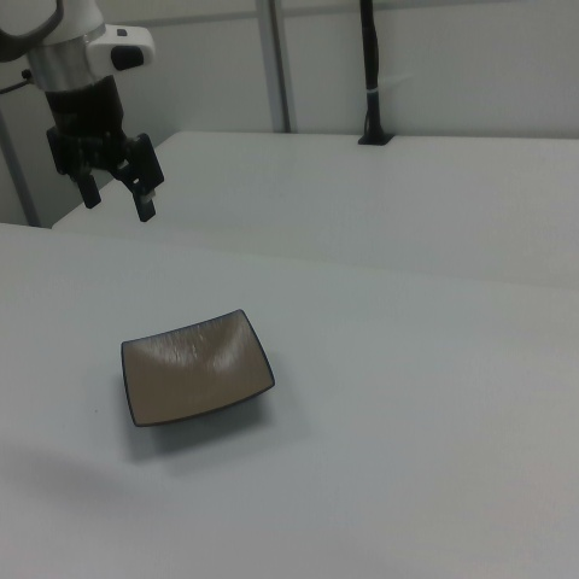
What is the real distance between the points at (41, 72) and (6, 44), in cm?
9.4
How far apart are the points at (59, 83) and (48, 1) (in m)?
0.092
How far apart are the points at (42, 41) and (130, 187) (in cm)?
17.9
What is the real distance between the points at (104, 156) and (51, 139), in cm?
8.8
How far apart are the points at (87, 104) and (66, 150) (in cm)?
11.8
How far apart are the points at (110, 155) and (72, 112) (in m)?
0.064
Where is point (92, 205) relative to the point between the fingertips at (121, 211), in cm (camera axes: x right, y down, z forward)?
-3.8, -1.0, 2.0
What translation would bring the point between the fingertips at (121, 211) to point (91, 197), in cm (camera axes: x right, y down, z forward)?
-3.9, -1.9, 1.5
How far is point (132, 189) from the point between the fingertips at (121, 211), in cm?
6.6
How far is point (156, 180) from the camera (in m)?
0.806
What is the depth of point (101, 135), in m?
0.792
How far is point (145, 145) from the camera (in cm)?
78.6
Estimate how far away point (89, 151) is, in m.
0.822
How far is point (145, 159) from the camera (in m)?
0.788
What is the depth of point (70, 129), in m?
0.777
